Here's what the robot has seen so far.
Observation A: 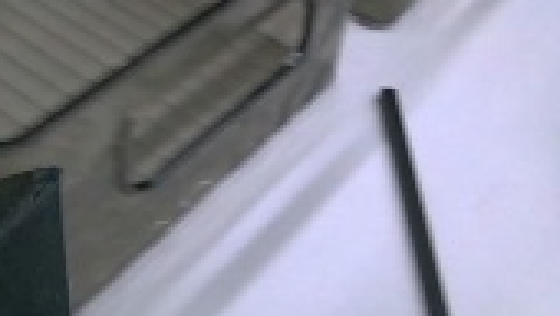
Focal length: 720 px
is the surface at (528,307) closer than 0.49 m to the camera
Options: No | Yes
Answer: Yes
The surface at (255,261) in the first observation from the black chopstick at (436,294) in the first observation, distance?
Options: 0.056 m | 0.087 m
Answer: 0.056 m
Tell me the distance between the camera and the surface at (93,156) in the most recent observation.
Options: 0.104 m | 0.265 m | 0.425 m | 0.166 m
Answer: 0.166 m
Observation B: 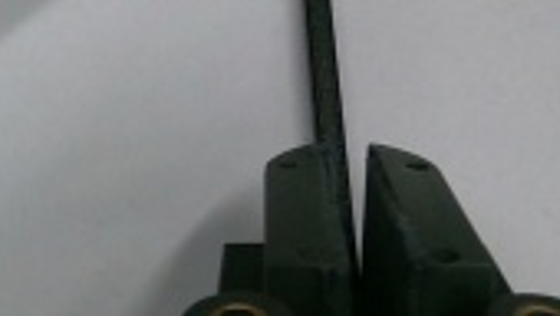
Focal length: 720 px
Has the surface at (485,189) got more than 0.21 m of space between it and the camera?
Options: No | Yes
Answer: No
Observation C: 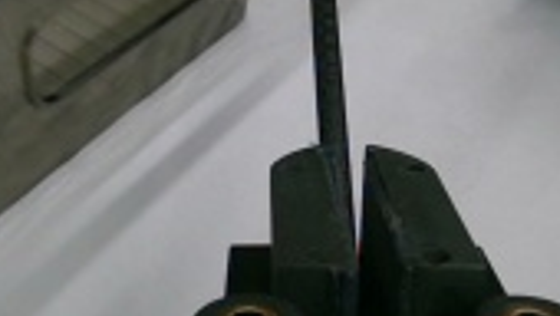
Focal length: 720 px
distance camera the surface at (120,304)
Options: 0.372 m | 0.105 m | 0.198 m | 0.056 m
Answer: 0.198 m
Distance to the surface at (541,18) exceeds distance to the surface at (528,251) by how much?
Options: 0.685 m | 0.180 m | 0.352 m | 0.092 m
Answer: 0.092 m
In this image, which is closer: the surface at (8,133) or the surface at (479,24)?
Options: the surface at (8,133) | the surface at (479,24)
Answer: the surface at (8,133)
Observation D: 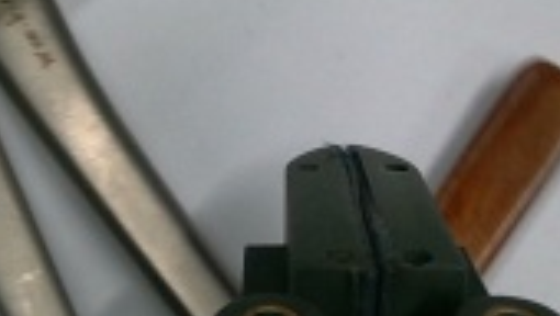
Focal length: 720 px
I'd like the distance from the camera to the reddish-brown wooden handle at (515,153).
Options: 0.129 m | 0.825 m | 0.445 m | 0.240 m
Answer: 0.129 m
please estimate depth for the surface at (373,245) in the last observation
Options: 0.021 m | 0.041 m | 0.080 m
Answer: 0.080 m
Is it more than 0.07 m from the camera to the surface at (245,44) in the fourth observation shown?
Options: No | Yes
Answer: Yes
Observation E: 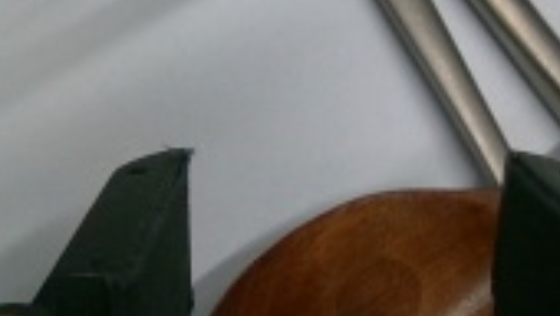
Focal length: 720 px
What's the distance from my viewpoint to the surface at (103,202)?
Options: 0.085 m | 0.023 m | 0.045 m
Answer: 0.085 m
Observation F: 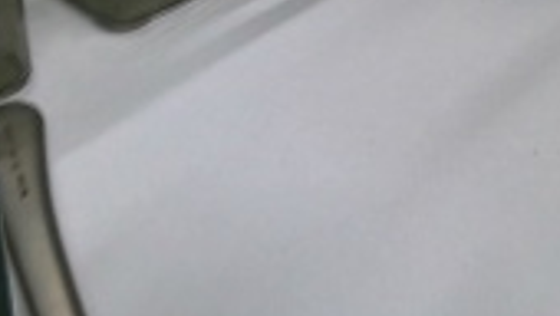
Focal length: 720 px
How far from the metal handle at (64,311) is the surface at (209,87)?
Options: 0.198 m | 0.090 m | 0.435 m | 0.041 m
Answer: 0.090 m
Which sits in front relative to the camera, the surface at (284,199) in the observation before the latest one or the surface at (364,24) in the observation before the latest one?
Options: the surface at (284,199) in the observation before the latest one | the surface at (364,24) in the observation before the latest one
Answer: the surface at (284,199) in the observation before the latest one
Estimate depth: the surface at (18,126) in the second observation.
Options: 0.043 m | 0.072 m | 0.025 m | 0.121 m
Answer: 0.121 m
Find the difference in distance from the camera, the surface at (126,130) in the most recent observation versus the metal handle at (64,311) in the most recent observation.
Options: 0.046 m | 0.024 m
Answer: 0.046 m
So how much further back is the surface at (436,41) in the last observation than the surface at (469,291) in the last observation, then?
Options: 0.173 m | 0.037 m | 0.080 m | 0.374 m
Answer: 0.080 m
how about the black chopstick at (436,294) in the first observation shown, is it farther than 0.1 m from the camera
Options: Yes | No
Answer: Yes
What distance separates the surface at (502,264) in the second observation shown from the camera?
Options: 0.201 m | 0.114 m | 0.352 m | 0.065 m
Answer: 0.114 m
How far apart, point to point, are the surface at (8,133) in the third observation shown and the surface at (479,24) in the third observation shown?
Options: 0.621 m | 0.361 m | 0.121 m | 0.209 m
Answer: 0.209 m
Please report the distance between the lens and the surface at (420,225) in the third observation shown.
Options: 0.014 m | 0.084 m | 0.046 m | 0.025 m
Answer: 0.084 m
